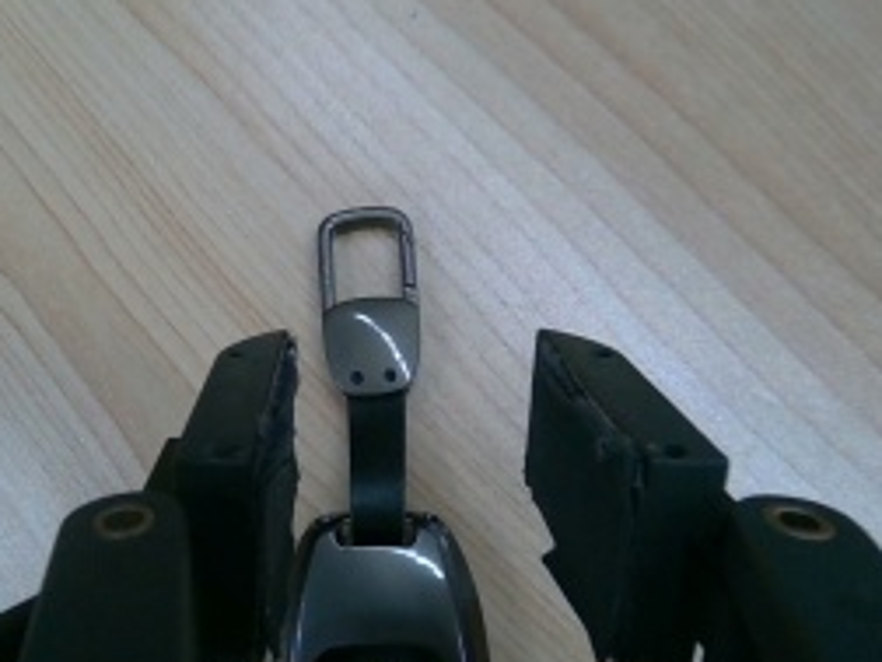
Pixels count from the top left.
The physical width of the grey carabiner clip at 372,323 comes out to 2.0 cm.
In camera coordinates, the grey carabiner clip at 372,323 has a depth of 15.9 cm.
